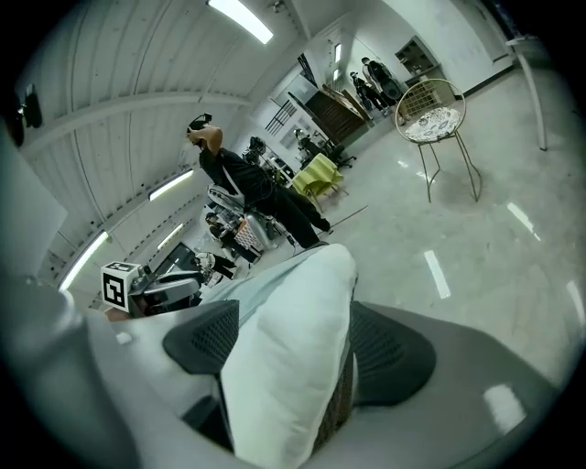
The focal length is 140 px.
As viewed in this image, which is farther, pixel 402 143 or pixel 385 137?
pixel 385 137

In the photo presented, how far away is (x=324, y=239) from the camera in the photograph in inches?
65.38

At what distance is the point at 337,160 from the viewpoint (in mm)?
2872

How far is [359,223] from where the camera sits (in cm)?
134.7

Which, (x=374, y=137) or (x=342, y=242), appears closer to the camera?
(x=342, y=242)

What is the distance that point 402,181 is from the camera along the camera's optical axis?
3.877 feet

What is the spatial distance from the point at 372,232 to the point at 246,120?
3825 mm

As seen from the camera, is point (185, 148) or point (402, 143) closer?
point (402, 143)

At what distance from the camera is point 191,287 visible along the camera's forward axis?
0.197 metres

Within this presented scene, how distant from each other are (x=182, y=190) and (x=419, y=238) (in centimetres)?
498.3

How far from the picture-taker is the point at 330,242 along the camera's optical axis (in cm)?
152.6

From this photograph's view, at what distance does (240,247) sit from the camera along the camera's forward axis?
317.3 cm

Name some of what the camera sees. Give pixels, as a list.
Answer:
- white pillow (284, 366)

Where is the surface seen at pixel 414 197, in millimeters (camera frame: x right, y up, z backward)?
(1067, 325, -952)

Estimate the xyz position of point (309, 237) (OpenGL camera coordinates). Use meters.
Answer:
(0.166, -0.029, -1.265)

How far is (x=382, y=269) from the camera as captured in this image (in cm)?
83.6

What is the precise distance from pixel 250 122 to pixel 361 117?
372.5 cm

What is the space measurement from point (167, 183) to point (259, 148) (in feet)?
8.073
